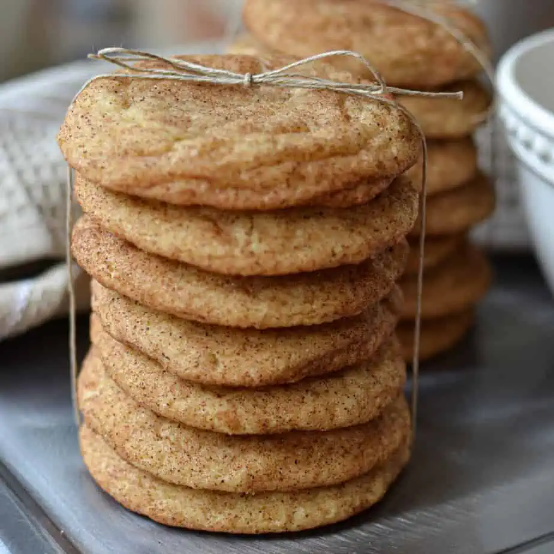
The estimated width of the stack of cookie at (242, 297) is 68 mm.
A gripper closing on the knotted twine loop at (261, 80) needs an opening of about 82 mm.
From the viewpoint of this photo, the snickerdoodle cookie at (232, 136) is 307 mm away.
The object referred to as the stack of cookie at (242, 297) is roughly 108 mm long.
